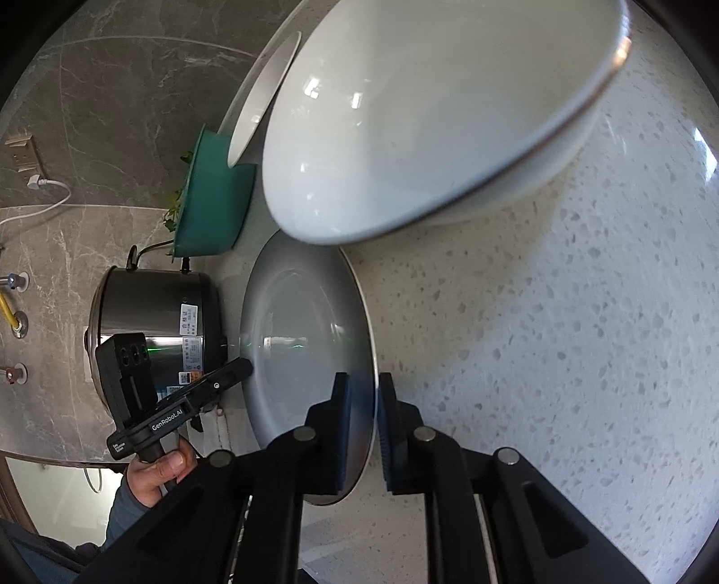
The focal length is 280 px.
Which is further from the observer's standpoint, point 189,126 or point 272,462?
point 189,126

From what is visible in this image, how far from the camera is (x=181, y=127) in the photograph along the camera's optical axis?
0.855ft

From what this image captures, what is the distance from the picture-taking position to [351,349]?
0.158 metres

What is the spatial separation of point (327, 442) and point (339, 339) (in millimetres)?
91

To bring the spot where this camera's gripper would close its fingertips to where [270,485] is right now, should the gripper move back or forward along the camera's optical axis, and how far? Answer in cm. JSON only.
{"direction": "back", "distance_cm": 7.4}

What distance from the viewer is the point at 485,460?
0.067 metres

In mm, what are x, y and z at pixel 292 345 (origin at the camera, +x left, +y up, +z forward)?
(54, -27, 212)

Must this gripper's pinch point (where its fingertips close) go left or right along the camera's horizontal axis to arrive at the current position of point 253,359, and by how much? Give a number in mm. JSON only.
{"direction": "left", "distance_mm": 108}

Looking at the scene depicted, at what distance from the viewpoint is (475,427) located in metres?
0.107

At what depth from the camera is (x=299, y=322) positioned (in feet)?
0.676

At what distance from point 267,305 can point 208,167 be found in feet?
0.618

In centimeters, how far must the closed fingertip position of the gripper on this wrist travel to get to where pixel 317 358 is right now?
6.6

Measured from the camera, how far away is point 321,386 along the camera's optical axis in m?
0.182

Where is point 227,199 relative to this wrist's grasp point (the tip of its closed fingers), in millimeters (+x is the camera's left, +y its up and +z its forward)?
(167, 177, 165)

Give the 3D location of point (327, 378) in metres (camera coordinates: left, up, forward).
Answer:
(0.022, -0.044, 0.177)

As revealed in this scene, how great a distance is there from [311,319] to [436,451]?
0.142m

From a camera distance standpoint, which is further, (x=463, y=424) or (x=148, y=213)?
(x=148, y=213)

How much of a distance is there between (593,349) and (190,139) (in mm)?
493

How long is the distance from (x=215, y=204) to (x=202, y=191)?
0.026m

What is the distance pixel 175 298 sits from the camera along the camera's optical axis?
1.067ft

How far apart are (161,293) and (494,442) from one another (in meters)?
0.415

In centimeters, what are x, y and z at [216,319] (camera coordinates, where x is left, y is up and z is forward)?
(20.4, -1.1, 35.2)

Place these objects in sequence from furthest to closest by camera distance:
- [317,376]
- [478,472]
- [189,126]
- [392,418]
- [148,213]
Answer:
[148,213] > [189,126] > [317,376] > [392,418] > [478,472]

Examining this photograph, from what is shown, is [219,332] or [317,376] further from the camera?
[219,332]

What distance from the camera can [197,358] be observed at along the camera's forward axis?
12.50 inches

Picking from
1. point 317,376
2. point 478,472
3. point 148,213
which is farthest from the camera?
point 148,213

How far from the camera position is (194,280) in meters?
0.360
